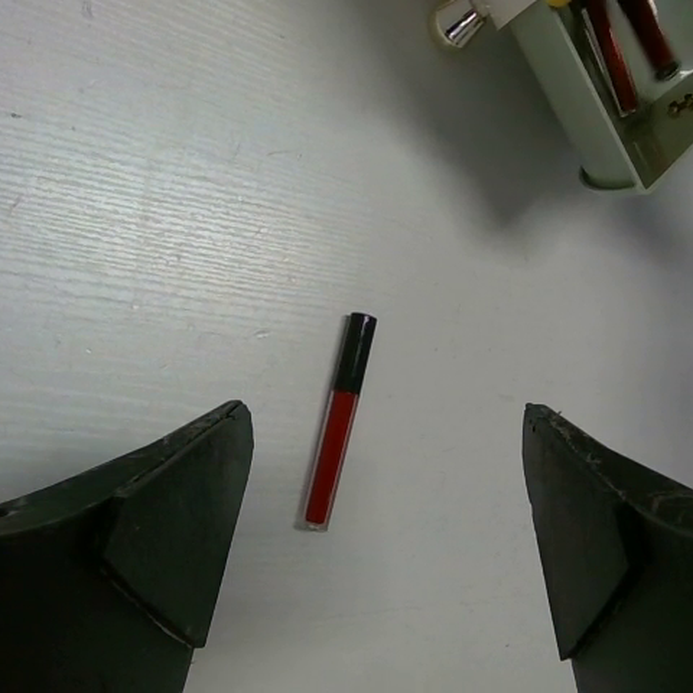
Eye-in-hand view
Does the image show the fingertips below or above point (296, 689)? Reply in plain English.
In the image, the fingertips are above point (296, 689).
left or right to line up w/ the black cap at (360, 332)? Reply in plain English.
In the photo, the black cap at (360, 332) is found to the left of the gripper.
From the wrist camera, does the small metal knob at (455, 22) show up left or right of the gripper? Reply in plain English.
To center on the small metal knob at (455, 22), the arm must translate right.
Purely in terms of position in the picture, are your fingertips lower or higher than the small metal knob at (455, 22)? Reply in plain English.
In the picture, the fingertips appear lower than the small metal knob at (455, 22).
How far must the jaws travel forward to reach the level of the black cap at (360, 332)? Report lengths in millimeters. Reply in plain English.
Along the tool axis, the black cap at (360, 332) sits beyond the tool tip by 97 millimeters.
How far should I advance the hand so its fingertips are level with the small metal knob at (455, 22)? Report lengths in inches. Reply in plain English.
The remaining forward travel before the fingers are even with the small metal knob at (455, 22) is 9.0 inches.
